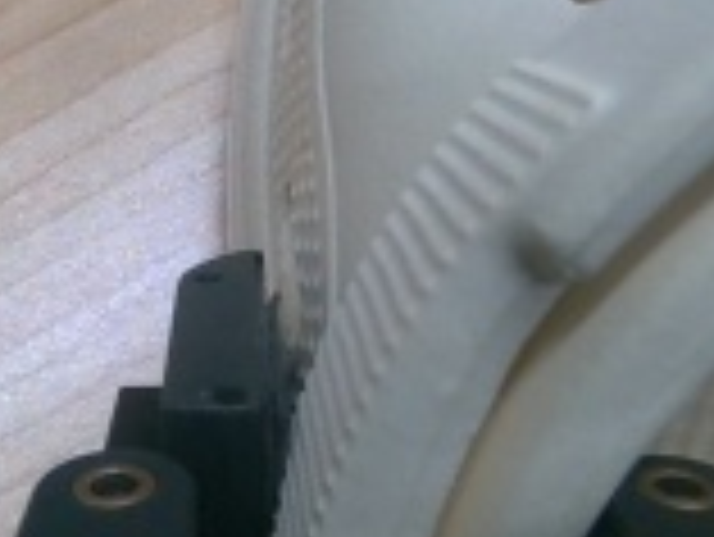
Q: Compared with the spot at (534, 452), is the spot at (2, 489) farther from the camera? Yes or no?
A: yes
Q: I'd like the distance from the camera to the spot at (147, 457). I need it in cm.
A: The depth is 7.9 cm.
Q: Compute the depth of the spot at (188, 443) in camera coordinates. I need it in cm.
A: 8.2 cm from the camera.
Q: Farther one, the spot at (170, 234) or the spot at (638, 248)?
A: The spot at (170, 234) lies farther out.
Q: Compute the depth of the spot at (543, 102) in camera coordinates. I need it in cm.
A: Its depth is about 6.7 cm.
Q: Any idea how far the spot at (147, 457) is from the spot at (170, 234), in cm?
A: They're about 7.2 cm apart.
